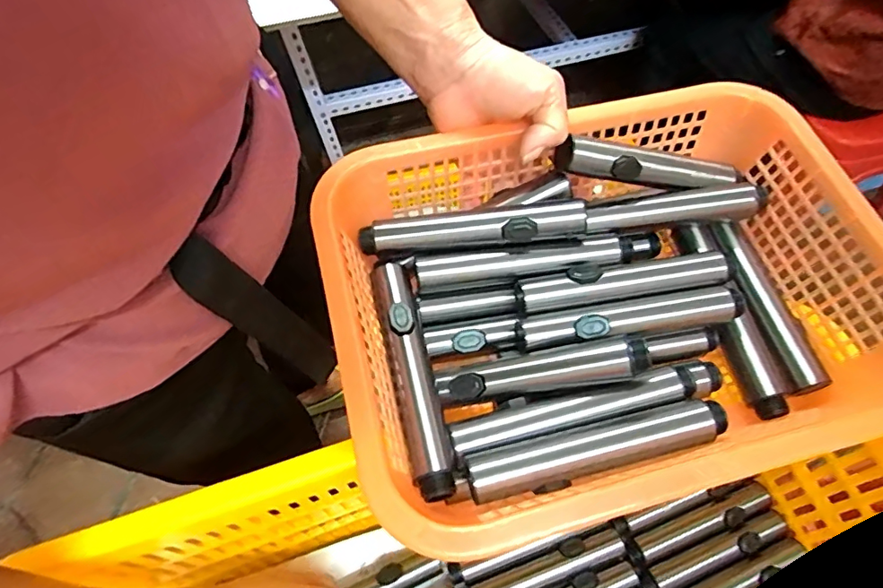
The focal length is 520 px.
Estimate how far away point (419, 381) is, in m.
0.305
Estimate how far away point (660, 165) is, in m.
0.360
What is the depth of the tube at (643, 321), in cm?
34.3
